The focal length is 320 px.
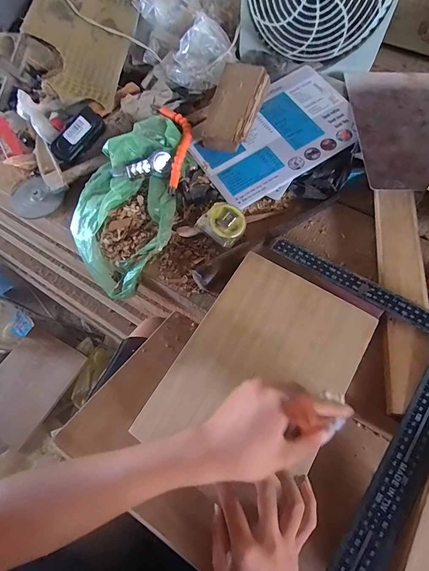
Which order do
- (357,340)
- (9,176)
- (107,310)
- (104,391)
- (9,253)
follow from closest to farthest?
(357,340) → (104,391) → (9,176) → (107,310) → (9,253)

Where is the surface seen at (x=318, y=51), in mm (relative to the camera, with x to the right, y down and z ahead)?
(208, -469, 651)

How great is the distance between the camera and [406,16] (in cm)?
80.8

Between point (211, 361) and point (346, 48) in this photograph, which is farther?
point (346, 48)

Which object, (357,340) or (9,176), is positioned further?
(9,176)

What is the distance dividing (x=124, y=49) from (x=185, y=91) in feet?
0.466

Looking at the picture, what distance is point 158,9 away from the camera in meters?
0.647

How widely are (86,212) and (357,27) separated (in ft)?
1.963

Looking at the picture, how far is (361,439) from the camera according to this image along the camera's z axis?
0.454 m

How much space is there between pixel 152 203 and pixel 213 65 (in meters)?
0.336

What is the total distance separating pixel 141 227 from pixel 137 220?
12 millimetres

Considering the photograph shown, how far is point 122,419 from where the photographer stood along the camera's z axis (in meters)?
0.432

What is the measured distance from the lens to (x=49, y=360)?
1.070 m

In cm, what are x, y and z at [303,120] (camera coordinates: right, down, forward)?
(16.5, -30.6, 60.2)

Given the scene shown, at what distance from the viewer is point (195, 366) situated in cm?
40.7

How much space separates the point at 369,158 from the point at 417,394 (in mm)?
376

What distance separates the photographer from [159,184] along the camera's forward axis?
1.838ft

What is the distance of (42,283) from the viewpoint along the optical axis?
1058mm

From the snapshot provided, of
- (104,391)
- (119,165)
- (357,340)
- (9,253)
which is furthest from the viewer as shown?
(9,253)

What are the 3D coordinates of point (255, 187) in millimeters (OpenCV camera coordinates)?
(71, -168, 557)

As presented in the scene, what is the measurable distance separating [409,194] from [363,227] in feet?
0.298

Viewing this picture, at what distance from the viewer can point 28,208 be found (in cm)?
59.4

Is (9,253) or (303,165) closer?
(303,165)
